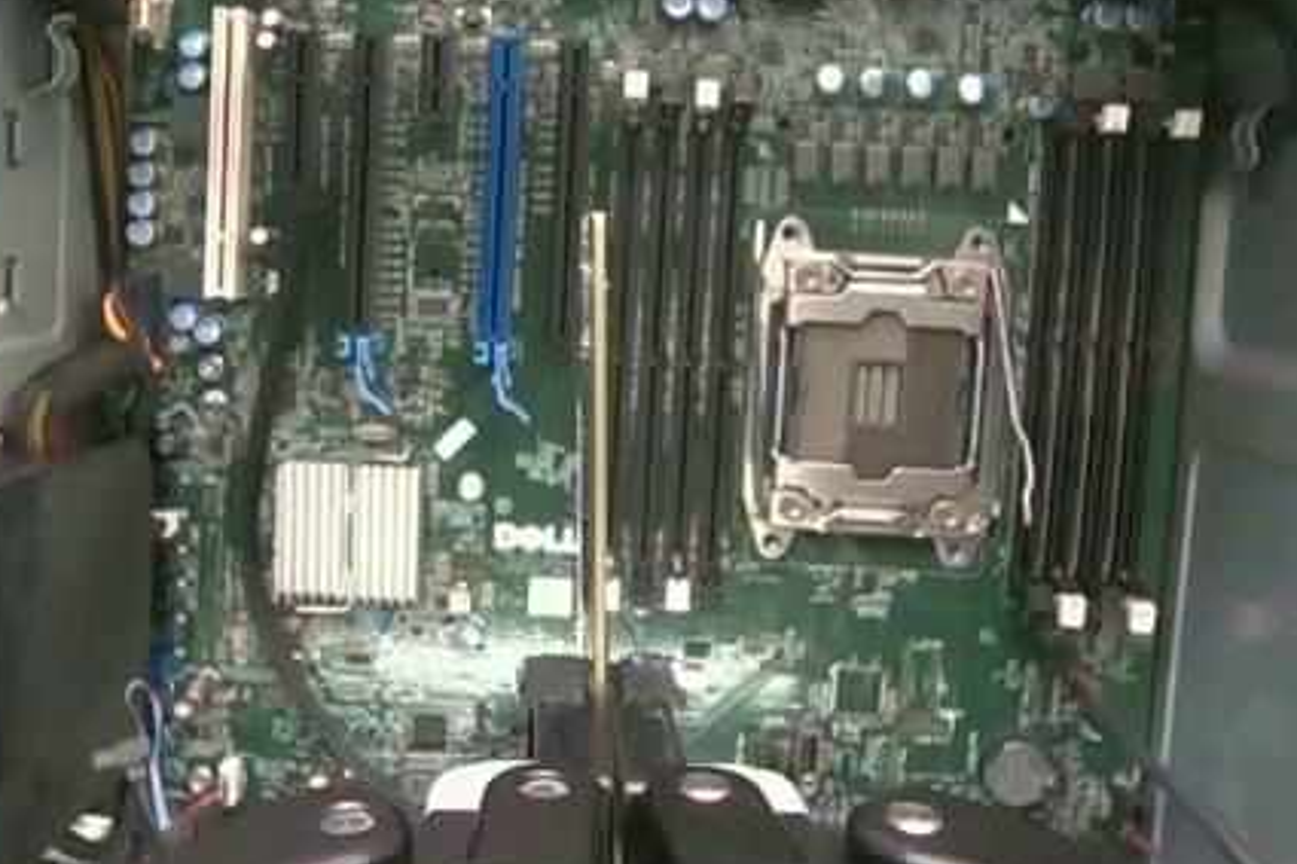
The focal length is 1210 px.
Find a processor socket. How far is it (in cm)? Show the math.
Location: (877, 422)
Opposite edges: (871, 536), (881, 255)
Span in pixels = sqrt((881 - 871)^2 + (536 - 255)^2) = 281 px
Physical span: about 8.4 cm
Distance = focal length * physical span / span in pixels = 1210 * 8.4 / 281 = 36.2 cm
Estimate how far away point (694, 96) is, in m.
0.354
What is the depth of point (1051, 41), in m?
0.354
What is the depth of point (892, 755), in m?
0.372
